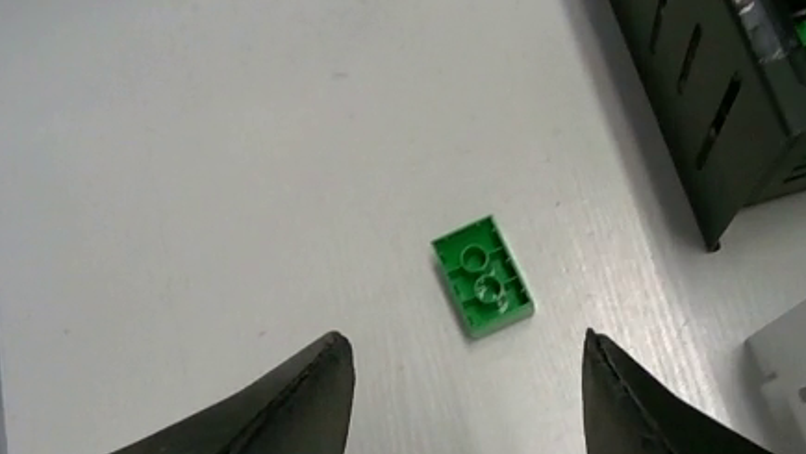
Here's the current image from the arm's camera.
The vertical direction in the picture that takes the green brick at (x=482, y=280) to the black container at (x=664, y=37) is up.
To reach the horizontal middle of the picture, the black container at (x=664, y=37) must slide left.
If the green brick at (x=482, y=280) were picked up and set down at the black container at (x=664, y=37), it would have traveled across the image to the right.
